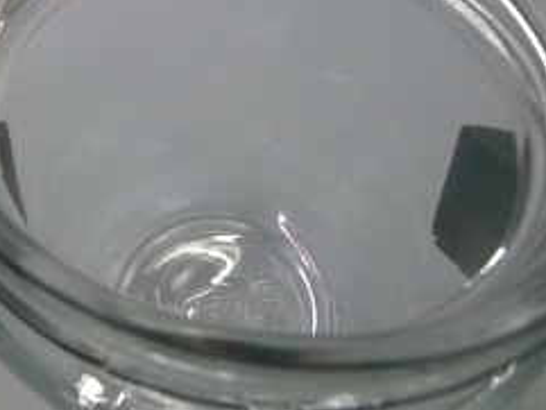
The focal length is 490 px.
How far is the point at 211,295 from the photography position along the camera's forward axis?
0.159m

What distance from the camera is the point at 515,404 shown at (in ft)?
0.538

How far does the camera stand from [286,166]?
0.595ft

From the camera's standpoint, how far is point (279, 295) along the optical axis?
0.164 meters

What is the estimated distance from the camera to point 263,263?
167 mm

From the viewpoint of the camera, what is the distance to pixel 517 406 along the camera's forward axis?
0.536ft

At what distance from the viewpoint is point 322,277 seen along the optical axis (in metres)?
0.171

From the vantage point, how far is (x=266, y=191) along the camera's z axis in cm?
17.8

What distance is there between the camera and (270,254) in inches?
6.68
